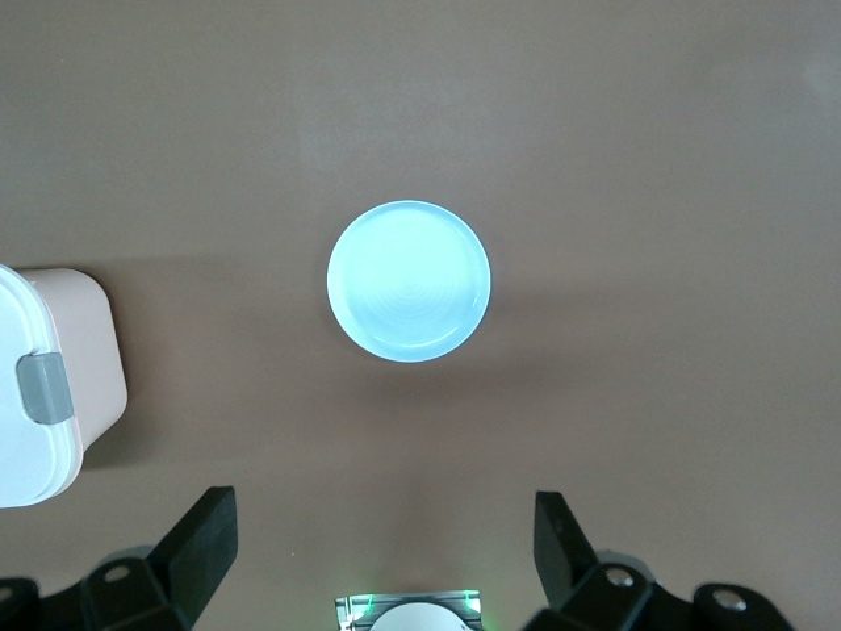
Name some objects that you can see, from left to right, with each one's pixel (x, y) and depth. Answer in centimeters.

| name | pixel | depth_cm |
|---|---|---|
| light blue round lid | [41, 447] | 46.6 |
| white plastic container | [62, 380] | 46.3 |
| light blue round lid | [408, 281] | 59.3 |

